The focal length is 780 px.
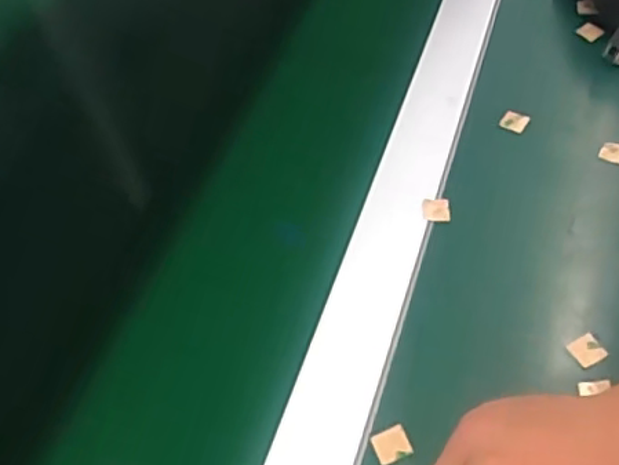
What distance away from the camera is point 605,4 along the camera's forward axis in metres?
0.516

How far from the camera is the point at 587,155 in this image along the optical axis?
45.4 cm

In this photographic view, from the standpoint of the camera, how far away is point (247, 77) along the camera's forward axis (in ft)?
2.987

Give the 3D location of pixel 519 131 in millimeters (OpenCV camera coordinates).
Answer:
(132, -63, 473)

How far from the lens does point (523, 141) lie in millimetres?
467

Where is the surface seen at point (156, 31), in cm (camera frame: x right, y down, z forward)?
(-16.1, -21.8, 86.8)

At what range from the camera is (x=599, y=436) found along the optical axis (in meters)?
0.280

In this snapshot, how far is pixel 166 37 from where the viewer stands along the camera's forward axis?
875 mm

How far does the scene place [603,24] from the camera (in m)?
0.521

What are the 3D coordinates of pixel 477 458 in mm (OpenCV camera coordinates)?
(60, 81, 273)

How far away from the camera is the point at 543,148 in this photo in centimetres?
46.1

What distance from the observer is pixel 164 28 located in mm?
867

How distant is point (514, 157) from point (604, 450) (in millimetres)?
227
